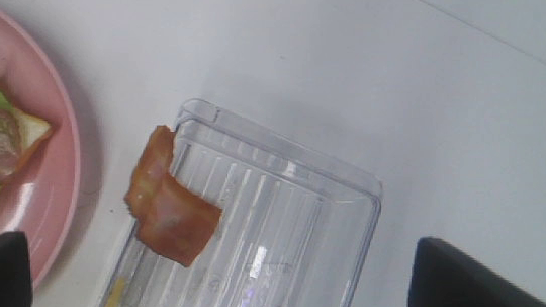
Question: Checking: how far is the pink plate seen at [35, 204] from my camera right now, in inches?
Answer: 11.6 inches.

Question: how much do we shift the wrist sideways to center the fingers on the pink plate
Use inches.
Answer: 4.2 inches left.

